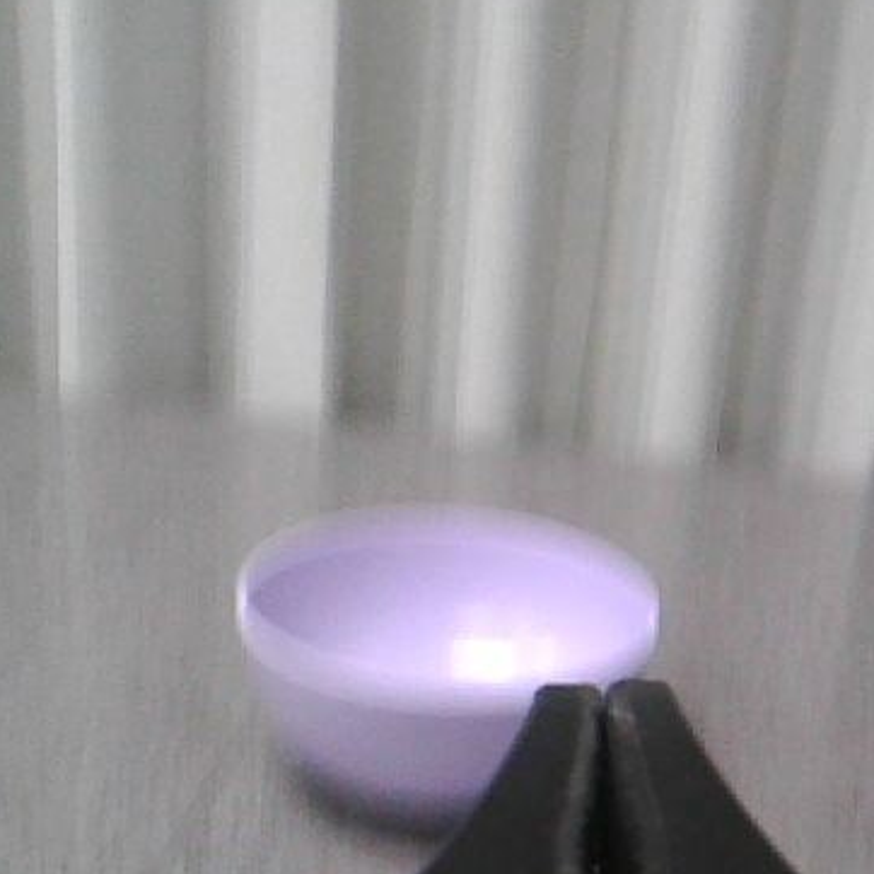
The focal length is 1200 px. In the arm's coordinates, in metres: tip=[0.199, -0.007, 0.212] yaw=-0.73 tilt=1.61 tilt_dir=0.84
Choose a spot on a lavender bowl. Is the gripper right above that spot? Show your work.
Lavender bowl: pixel (406, 628)
Spot straight below the gripper: below the image
Gap right in the image ≈ -0.055 m
Gap up in the image ≈ 0.293 m
Image right, in the arm's axes = (cos(yaw), sin(yaw)) = (cos(-0.73), sin(-0.73)) = (0.745, -0.667)
Image up, in the arm's axes = (-sin(yaw), cos(yaw)) = (0.667, 0.745)
Move = gap right · image right + gap up · image up = -0.055 · (0.745, -0.667) + 0.293 · (0.667, 0.745) = (0.154, 0.255) m
Goal = tip + move = (0.199, -0.007) + (0.154, 0.255) = (0.353, 0.248) m
Distance to move = √(0.154² + 0.255²) = 0.298 m
Lined up (within 0.02 m)? 0.298 ≥ 0.02, so no
